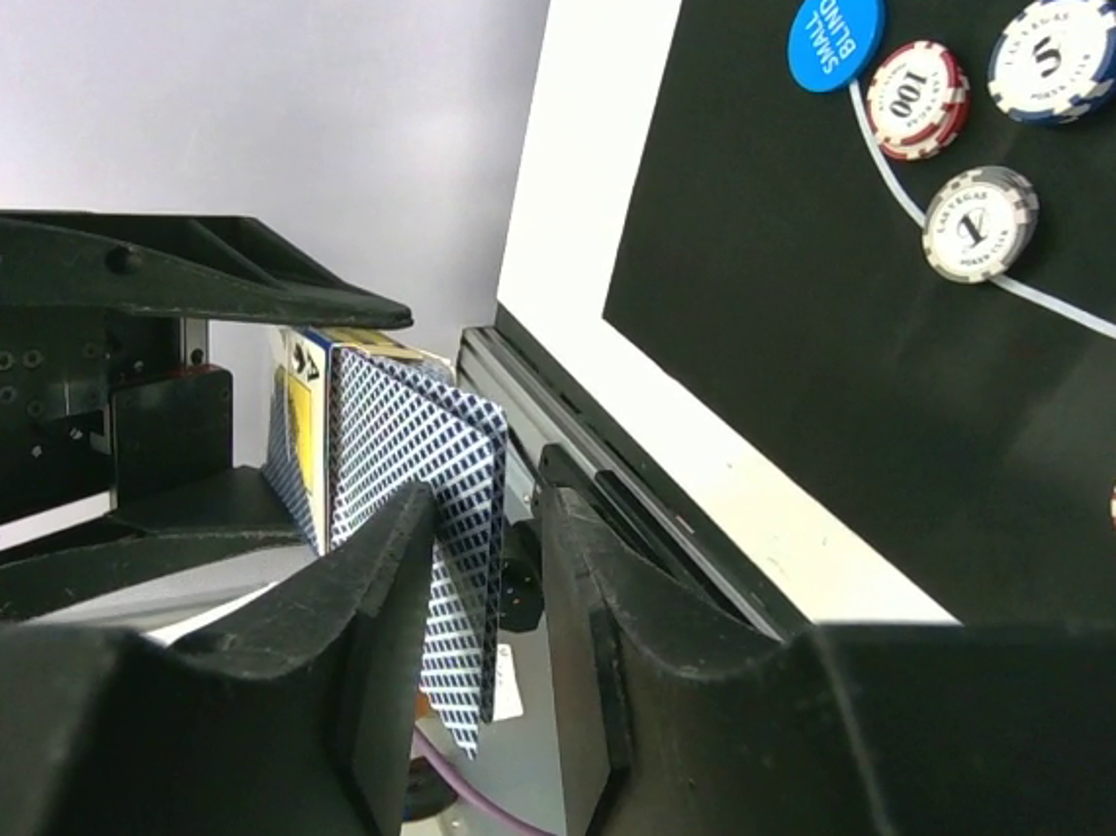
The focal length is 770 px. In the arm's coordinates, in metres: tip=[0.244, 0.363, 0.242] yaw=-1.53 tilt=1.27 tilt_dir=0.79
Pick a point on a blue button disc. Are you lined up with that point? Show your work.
Blue button disc: pixel (835, 34)
Where the gripper would land if it went straight down: (487, 499)
Error right in the picture ≈ -0.129 m (measured parallel to the ground, though from here the point appears right of the landing spot)
Error up in the picture ≈ 0.168 m
Picture right, in the arm's axes = (cos(yaw), sin(yaw)) = (cos(-1.53), sin(-1.53)) = (0.041, -0.999)
Picture up, in the arm's axes = (-sin(yaw), cos(yaw)) = (0.999, 0.041)
Move = error right × picture right + error up × picture up = -0.129 × (0.041, -0.999) + 0.168 × (0.999, 0.041) = (0.163, 0.136) m
Goal = tip + move = (0.244, 0.363) + (0.163, 0.136) = (0.407, 0.499) m
Distance to move = √(0.163² + 0.136²) = 0.212 m
Lined up (within 0.02 m)? 0.212 ≥ 0.02, so no
